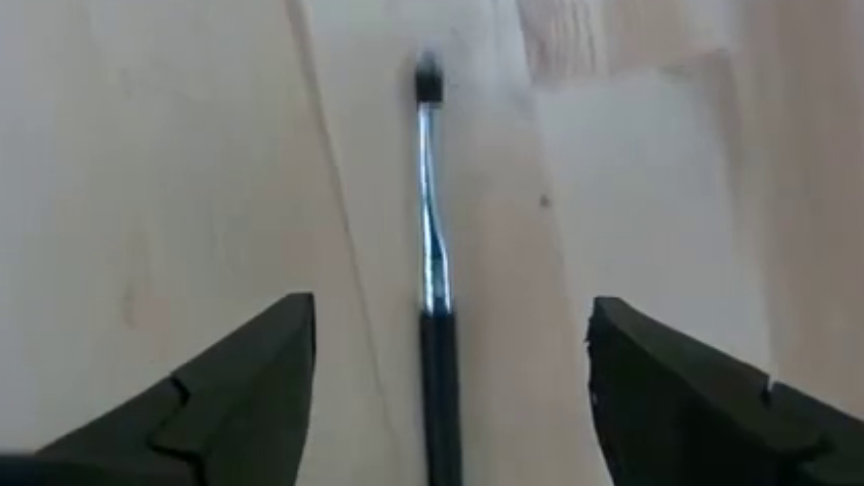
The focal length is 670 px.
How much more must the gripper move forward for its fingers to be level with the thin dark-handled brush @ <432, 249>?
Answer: ~1.5 inches.
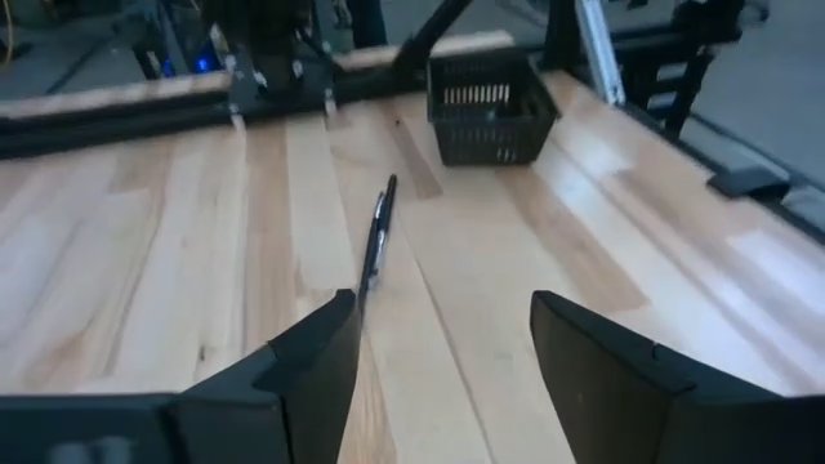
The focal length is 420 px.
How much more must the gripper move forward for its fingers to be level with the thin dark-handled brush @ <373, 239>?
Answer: ~8.1 inches.
